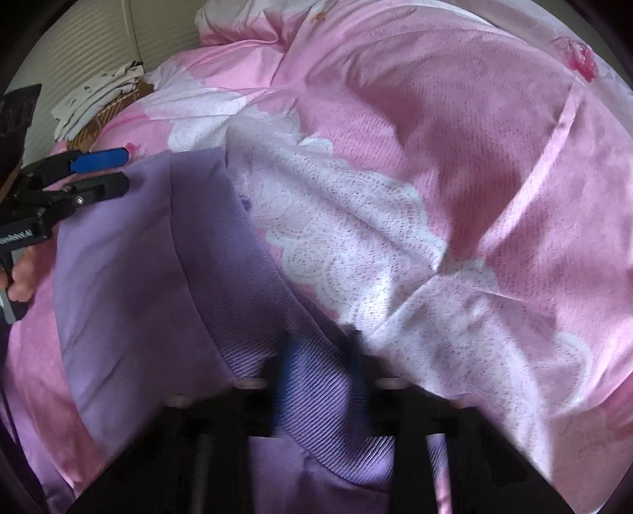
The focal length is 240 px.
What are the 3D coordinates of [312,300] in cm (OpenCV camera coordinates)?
(-0.4, 1.7, 14.4)

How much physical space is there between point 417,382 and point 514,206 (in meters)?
0.110

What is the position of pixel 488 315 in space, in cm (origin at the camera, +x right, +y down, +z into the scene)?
(8.9, 2.3, 10.5)

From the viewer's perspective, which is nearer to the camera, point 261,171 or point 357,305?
point 357,305

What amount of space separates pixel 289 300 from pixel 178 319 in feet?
0.212

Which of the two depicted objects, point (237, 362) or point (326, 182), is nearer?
point (237, 362)

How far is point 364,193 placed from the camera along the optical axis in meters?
0.141

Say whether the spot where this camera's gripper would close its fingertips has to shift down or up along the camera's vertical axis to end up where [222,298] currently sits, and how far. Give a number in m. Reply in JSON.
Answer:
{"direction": "up", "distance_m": 0.022}

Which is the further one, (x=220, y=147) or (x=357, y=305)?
(x=220, y=147)

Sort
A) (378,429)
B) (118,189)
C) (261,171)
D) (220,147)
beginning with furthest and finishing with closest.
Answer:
(220,147) > (261,171) > (118,189) > (378,429)

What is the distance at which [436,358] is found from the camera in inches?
4.71

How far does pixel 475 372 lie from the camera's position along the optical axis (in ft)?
0.339

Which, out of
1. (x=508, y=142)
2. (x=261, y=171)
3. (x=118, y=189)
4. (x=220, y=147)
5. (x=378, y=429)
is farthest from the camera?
(x=220, y=147)

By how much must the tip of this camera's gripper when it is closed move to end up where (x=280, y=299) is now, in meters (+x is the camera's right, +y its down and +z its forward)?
(-0.023, -0.021, 0.008)

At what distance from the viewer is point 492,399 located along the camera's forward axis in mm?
92

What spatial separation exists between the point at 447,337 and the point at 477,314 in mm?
21

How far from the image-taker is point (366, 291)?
14.6 centimetres

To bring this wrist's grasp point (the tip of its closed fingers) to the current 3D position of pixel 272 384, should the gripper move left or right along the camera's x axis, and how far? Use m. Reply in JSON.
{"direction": "left", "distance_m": 0.018}

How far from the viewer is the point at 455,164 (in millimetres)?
123

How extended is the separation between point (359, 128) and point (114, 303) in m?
0.217

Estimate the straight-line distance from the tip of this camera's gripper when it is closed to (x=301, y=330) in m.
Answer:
0.014

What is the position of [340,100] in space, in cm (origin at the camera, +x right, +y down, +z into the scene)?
(2.1, -17.2, 19.9)

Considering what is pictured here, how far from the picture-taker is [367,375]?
0.086m

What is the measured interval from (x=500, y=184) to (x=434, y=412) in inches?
4.62

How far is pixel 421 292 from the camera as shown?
0.436ft

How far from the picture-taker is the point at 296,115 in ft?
0.652

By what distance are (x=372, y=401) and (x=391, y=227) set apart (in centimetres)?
9.3
